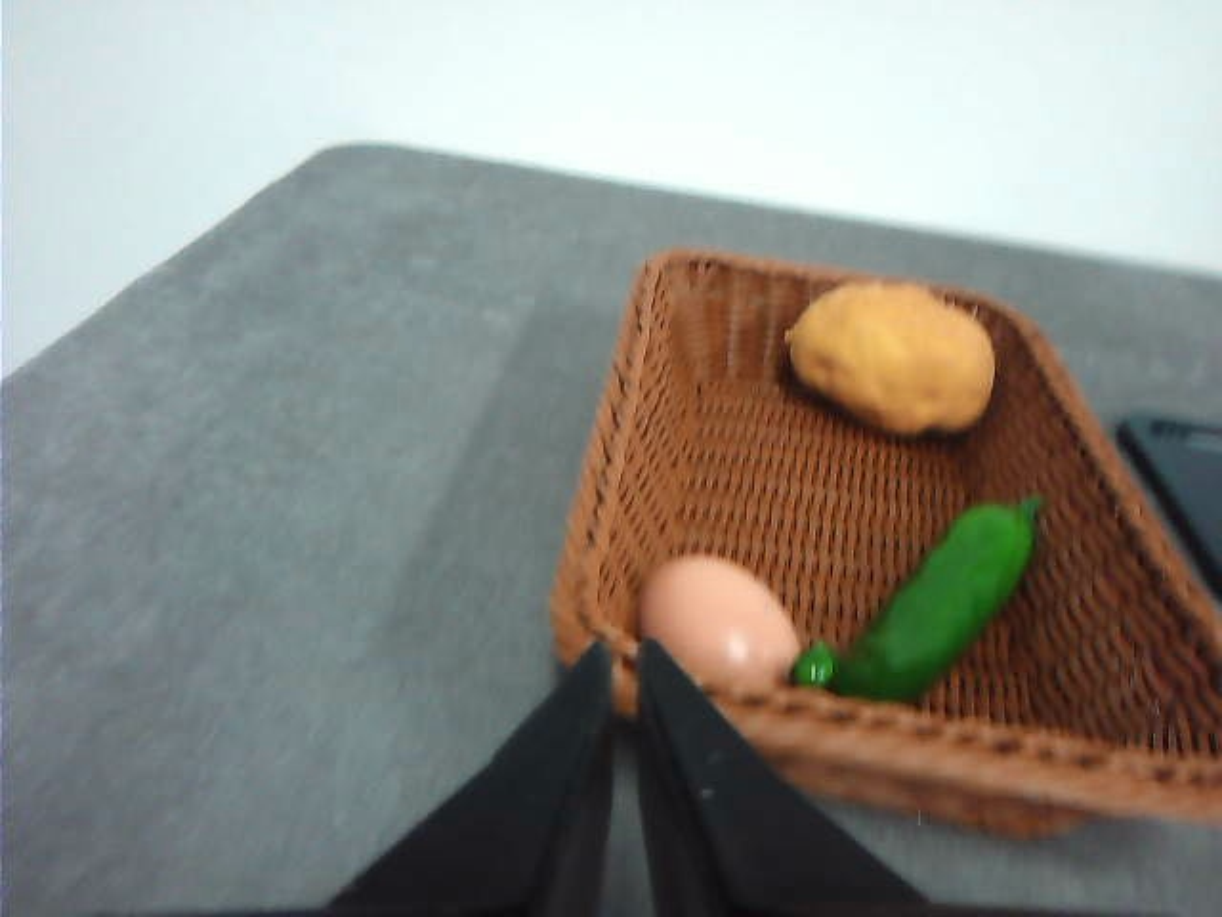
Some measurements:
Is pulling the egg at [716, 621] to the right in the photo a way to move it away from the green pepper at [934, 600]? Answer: No.
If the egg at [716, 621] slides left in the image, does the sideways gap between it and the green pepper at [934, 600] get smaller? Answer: No.
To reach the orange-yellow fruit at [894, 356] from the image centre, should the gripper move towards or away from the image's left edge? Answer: Away from.
